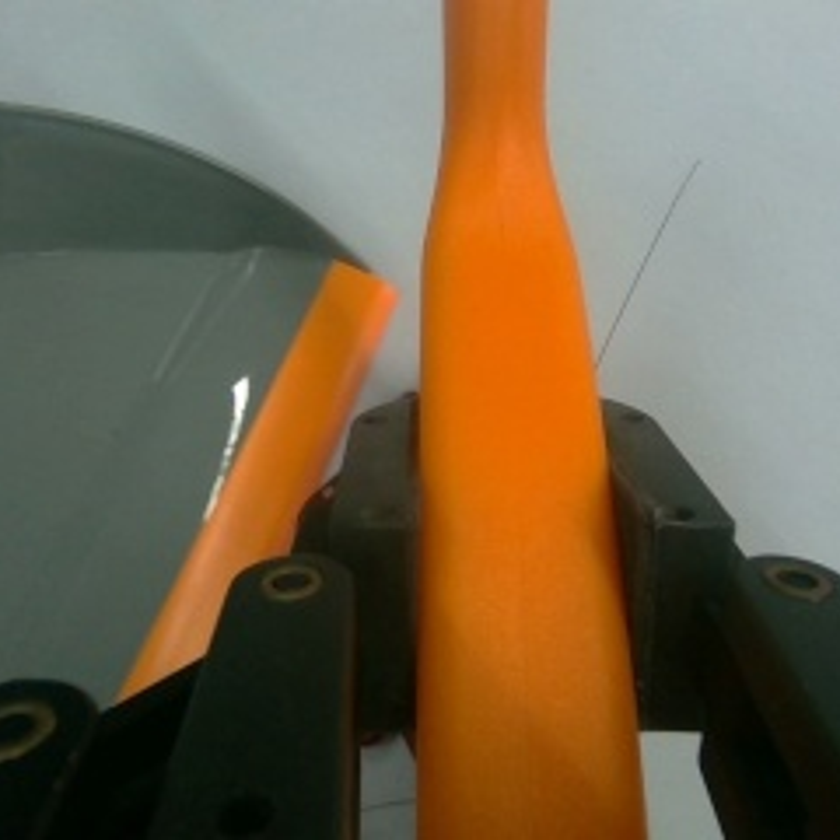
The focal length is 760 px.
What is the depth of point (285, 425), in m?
0.15
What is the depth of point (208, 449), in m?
0.16
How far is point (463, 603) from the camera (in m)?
0.08
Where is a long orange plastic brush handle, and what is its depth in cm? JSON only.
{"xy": [526, 715], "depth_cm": 7.4}
